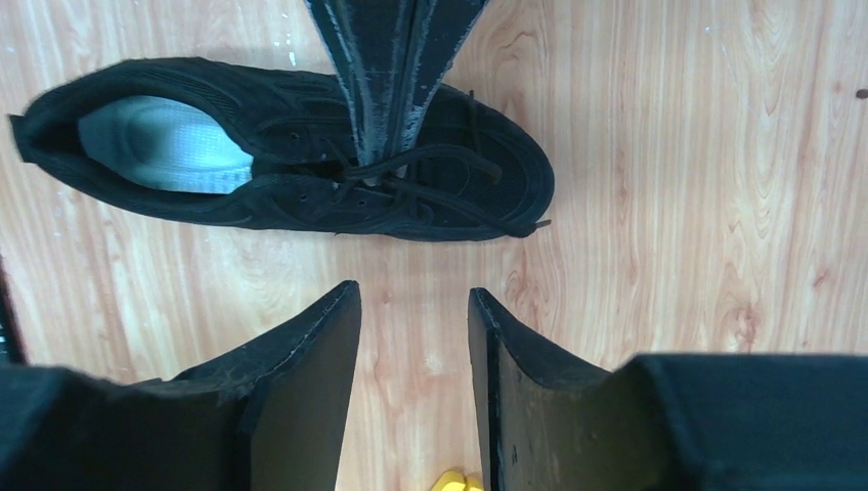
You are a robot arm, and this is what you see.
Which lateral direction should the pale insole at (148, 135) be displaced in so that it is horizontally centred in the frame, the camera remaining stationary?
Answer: right
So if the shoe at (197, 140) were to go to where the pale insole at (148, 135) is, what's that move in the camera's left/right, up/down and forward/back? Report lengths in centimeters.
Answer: left: 2.5, then up: 0.2, then back: 0.4
